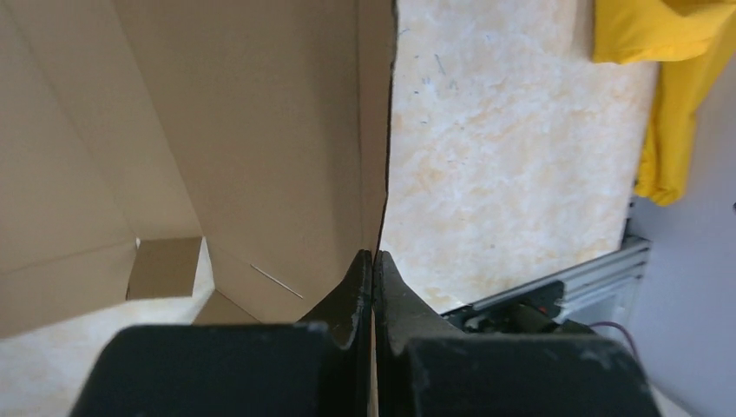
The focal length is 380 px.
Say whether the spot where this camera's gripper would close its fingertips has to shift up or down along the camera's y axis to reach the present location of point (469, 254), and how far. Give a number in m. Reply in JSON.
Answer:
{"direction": "down", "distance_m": 0.043}

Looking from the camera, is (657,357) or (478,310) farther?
(657,357)

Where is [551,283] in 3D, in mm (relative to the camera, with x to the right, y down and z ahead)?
(288, 121, 604)

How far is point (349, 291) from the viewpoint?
3.87 inches

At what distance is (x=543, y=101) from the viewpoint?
471 millimetres

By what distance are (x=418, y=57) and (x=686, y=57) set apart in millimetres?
307

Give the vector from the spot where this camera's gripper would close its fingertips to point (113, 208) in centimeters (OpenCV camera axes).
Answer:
(-18.5, -2.0, 11.4)

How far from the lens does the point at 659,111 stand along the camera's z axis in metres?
0.557

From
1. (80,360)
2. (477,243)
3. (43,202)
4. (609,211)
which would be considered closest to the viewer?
(43,202)

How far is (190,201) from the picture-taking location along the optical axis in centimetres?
28.4

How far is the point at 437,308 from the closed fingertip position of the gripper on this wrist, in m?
0.407

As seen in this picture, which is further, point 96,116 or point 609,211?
point 609,211

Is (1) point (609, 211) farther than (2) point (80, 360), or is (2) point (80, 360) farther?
(1) point (609, 211)

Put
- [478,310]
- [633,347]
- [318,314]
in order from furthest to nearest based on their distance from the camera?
[633,347]
[478,310]
[318,314]

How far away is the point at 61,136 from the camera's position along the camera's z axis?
238 millimetres

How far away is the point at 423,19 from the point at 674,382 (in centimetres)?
80.4

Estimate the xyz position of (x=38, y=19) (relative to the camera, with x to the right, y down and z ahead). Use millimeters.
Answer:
(-218, -123, 241)

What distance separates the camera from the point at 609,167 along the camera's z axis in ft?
1.866

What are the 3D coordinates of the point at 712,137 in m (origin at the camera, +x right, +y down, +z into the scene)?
(0.520, -0.109, 0.570)

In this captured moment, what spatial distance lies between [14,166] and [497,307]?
562 millimetres

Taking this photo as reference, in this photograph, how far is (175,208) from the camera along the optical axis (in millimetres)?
282

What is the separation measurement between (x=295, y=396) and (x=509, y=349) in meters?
0.018

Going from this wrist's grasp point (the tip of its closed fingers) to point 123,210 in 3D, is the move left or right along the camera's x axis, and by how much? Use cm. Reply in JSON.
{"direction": "left", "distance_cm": 18.0}

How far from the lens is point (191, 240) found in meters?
0.297

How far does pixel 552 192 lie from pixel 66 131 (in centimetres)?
54.3

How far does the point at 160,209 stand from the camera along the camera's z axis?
0.912 ft

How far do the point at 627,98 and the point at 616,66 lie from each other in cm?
5.9
